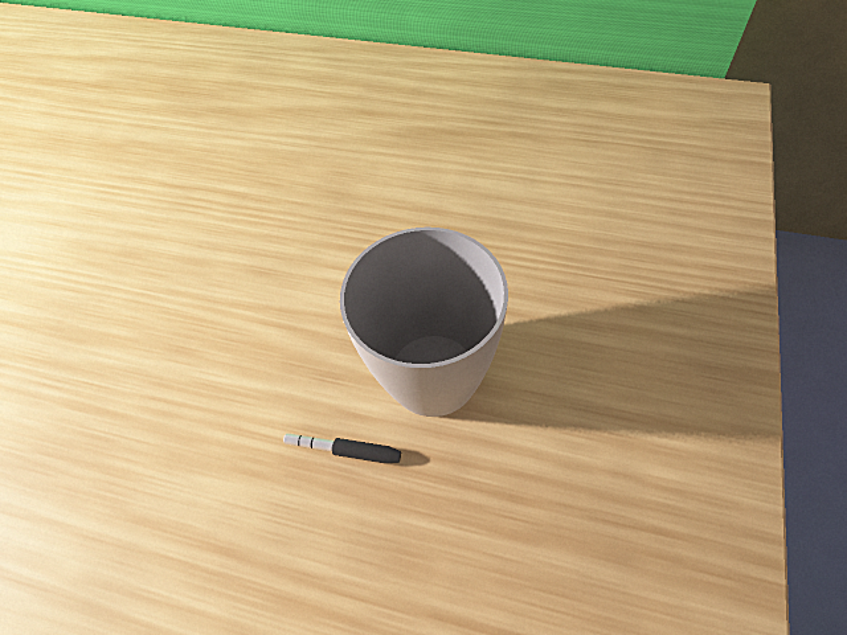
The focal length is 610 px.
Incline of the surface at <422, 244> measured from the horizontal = 87 degrees
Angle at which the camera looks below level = 58 degrees
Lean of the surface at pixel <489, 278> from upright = 4 degrees
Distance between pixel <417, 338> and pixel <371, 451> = 7.8 cm
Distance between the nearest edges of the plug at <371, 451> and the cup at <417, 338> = 2.3 cm
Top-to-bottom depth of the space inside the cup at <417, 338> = 8.7 cm
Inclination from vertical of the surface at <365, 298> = 6 degrees
